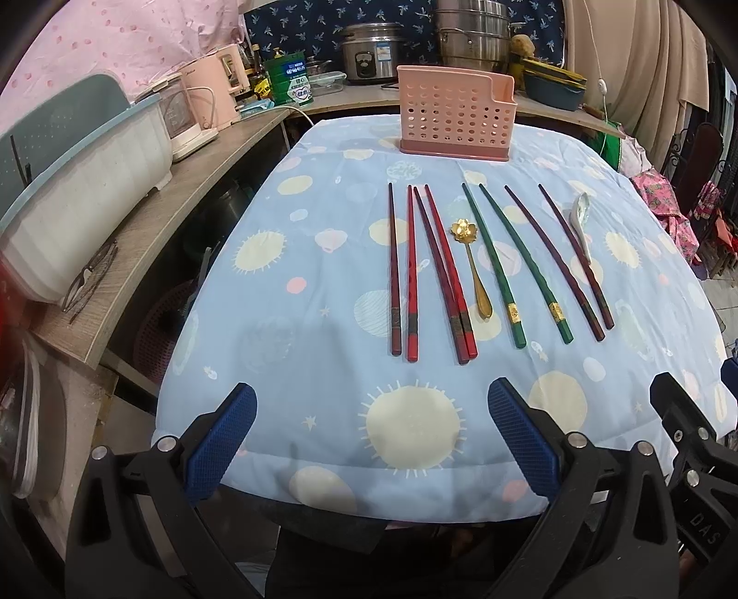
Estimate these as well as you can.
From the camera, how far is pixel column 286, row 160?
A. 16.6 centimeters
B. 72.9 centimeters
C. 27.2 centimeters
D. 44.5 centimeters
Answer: D.
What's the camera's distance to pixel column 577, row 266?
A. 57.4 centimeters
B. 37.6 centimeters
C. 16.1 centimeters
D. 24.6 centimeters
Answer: D.
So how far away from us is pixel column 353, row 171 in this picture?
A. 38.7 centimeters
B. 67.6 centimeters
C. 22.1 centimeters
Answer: A.
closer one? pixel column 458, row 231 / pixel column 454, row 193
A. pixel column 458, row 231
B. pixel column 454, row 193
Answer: A.
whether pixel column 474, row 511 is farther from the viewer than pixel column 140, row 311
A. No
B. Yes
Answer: A.
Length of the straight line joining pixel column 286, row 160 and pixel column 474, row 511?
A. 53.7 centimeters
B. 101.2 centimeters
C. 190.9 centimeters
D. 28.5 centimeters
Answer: A.
